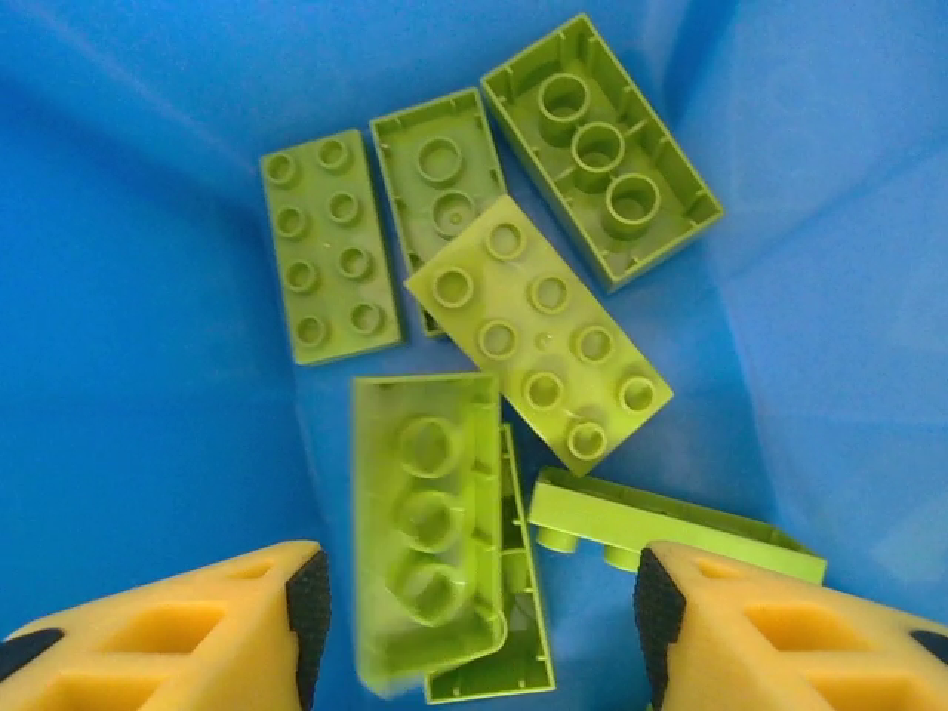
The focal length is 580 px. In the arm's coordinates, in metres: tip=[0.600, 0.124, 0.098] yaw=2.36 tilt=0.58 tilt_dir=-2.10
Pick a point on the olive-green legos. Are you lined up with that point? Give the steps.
Olive-green legos: at (539, 347)
Where the gripper would land: (512, 517)
Gap right in the picture ~ 0.007 m
Gap up in the picture ~ 0.040 m
Picture right, in the arm's axes = (cos(yaw), sin(yaw)) = (cos(2.36), sin(2.36)) = (-0.710, 0.704)
Picture up, in the arm's axes = (-sin(yaw), cos(yaw)) = (-0.704, -0.710)
Move = gap right * picture right + gap up * picture up = 0.007 * (-0.710, 0.704) + 0.040 * (-0.704, -0.710) = (-0.033, -0.023) m
Target = tip + move = (0.600, 0.124) + (-0.033, -0.023) = (0.567, 0.101) m
Distance to move = sqrt((-0.033)**2 + (-0.023)**2) = 0.040 m
Lined up (within 0.02 m)? 0.040 >= 0.02, so no
